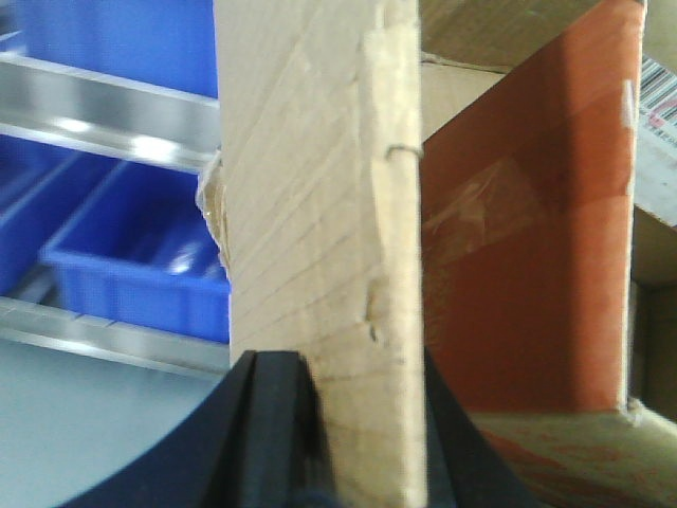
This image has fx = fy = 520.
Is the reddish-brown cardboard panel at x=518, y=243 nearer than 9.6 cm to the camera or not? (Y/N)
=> N
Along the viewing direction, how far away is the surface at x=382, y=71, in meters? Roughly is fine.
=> Approx. 0.08 m
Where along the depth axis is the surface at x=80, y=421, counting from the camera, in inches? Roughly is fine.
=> Approx. 40 in
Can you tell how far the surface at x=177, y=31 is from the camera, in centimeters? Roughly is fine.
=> Approx. 59 cm
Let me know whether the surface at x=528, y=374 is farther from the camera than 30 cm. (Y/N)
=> N
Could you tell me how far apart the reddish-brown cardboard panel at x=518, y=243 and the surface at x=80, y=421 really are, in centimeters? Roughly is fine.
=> Approx. 105 cm
